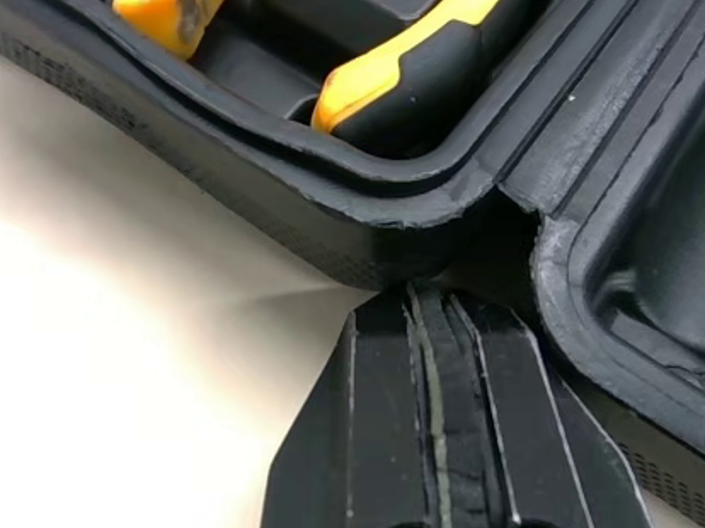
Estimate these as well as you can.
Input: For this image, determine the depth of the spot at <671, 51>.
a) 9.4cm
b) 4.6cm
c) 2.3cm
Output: a)
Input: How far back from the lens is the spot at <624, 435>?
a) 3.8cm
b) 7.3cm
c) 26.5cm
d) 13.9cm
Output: b)
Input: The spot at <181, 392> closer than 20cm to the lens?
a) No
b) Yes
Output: b)
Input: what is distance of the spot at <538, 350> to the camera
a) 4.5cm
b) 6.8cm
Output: b)
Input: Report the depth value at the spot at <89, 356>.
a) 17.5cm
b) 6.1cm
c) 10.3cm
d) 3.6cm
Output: c)
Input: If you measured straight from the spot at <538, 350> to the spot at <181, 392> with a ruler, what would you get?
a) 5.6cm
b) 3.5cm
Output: a)
